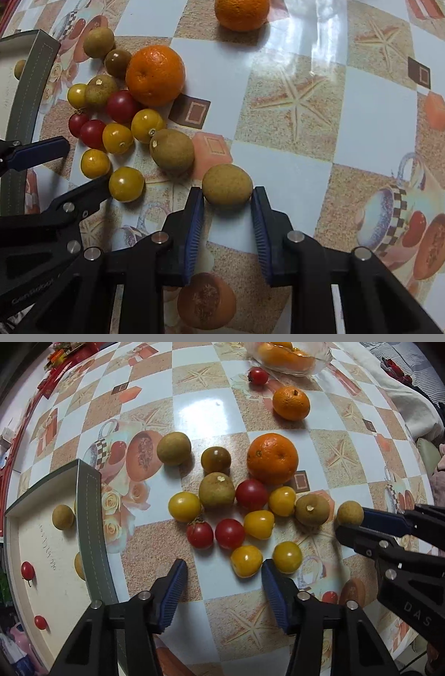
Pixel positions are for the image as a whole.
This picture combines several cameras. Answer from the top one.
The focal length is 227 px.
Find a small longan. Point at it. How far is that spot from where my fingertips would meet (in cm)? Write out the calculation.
Where the fingertips would meet: at (228, 200), depth ≈ 12.9 cm
Small longan: at (227, 184), depth ≈ 11.2 cm
Forward = object depth - fingertip depth = 11.2 - 12.9 = -1.7 cm
Right of the fingertips ≈ -0.1 cm
Down from the fingertips ≈ -1.3 cm
Straight-line distance = √(forward² + right² + down²) = √((-1.7)² + (-0.1)² + (-1.3)²) = 2.1 cm
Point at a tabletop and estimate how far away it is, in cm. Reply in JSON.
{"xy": [306, 41], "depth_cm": 13.9}
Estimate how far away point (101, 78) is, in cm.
13.8
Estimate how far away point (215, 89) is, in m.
0.145
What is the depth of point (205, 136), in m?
0.141
